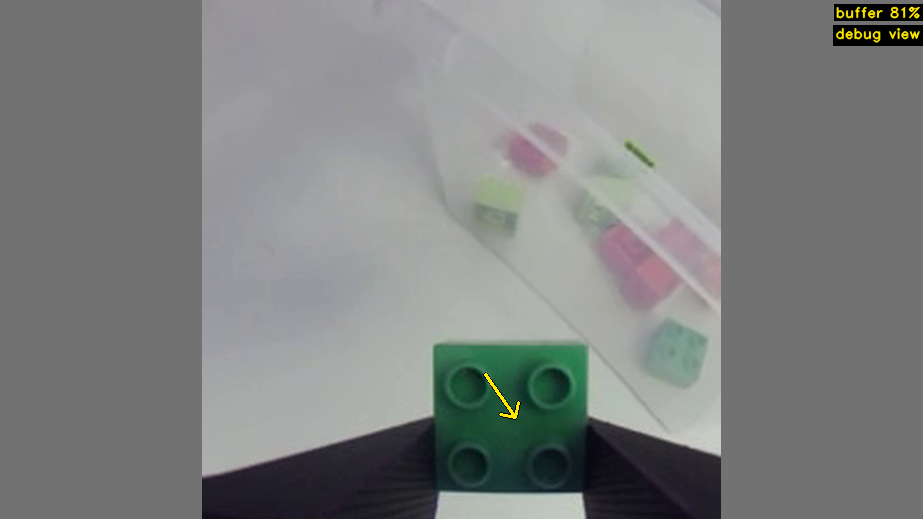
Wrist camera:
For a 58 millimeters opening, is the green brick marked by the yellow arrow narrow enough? Yes.
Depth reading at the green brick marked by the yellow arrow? 98 millimeters.
